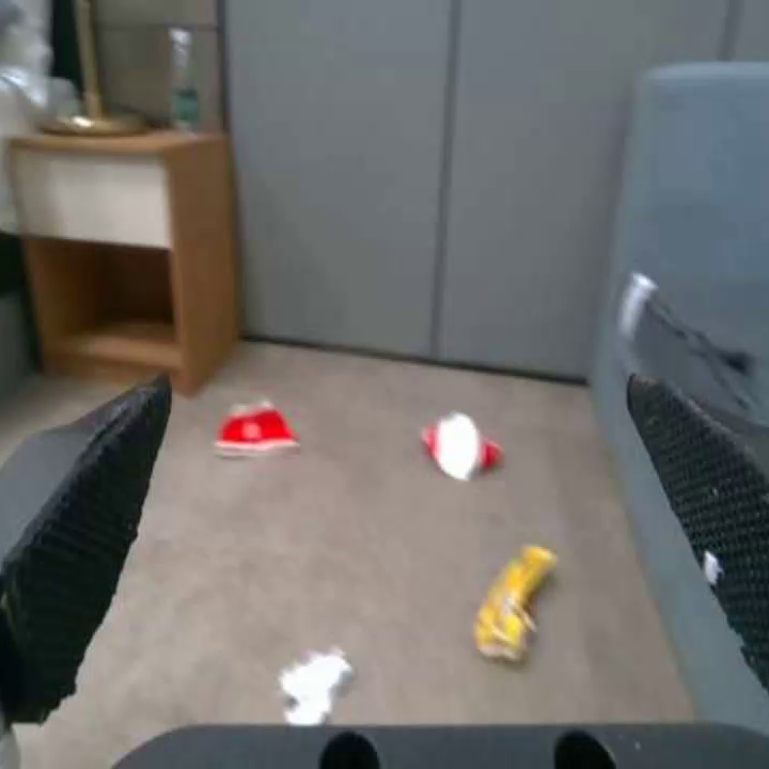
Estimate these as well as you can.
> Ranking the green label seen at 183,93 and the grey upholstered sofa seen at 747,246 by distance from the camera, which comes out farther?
My answer is the green label.
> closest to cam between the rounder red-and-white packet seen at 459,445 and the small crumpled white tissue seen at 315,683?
The nearer one is the small crumpled white tissue.
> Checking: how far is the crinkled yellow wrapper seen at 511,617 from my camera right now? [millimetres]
I'd estimate 708 millimetres.
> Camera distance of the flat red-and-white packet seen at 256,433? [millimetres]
It's roughly 1069 millimetres from the lens.
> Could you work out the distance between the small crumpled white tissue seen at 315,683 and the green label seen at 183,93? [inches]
That's roughly 40.2 inches.
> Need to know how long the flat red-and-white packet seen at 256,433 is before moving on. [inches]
It's about 5.7 inches long.
